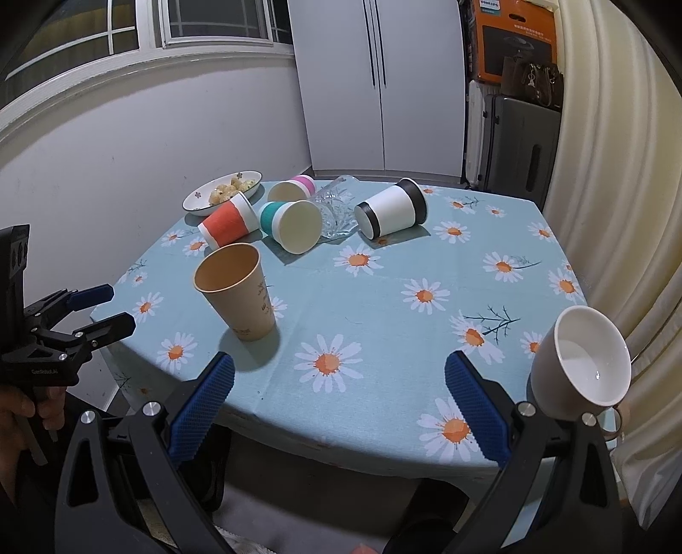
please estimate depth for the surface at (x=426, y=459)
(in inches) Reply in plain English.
Somewhere near 6.4 in.

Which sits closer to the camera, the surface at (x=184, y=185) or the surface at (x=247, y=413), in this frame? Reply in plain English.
Closer: the surface at (x=247, y=413)

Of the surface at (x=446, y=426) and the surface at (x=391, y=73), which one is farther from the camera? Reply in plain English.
Looks like the surface at (x=391, y=73).

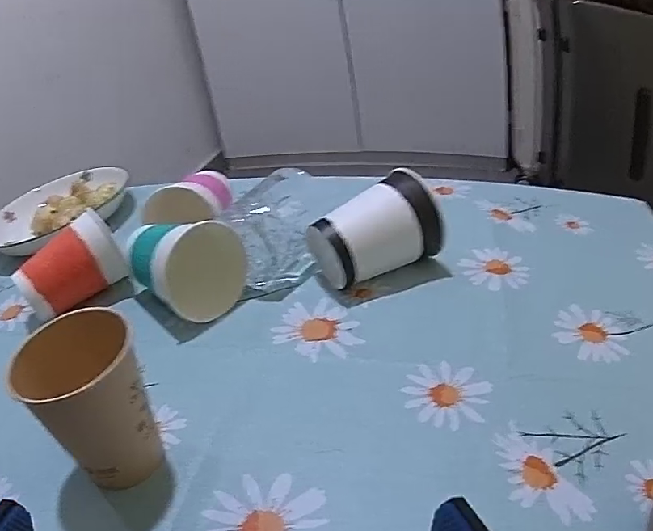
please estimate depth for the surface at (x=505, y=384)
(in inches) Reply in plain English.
Somewhere near 11.5 in.

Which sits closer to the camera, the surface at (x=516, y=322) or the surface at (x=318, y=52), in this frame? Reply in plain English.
Closer: the surface at (x=516, y=322)

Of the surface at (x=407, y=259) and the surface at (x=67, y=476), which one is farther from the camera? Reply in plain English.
Looks like the surface at (x=407, y=259).

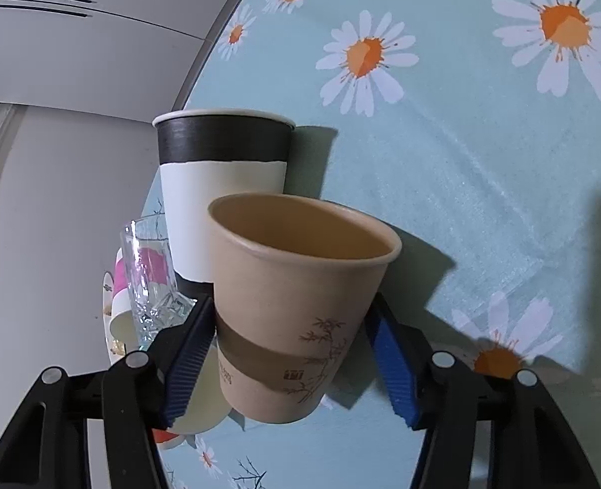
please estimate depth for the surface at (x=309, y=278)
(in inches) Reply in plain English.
Somewhere near 3.2 in.

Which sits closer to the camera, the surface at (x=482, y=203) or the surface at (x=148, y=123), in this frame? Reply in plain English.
Closer: the surface at (x=482, y=203)

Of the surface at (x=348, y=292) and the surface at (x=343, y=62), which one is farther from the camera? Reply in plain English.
Looks like the surface at (x=343, y=62).

